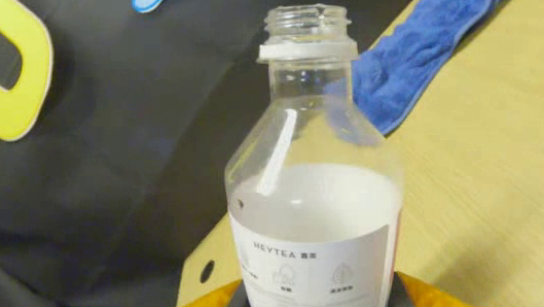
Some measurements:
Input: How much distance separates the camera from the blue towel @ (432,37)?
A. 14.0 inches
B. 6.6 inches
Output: A
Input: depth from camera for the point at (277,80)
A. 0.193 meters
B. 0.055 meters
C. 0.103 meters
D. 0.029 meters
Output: C
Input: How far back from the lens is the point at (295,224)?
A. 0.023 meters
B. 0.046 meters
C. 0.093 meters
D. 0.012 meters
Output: C
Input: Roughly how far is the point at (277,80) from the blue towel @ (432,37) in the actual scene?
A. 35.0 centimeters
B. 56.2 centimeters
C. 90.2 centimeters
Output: A
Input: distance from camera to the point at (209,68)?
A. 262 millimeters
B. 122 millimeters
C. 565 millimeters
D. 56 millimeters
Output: C
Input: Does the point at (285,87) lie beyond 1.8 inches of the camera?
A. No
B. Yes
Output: B
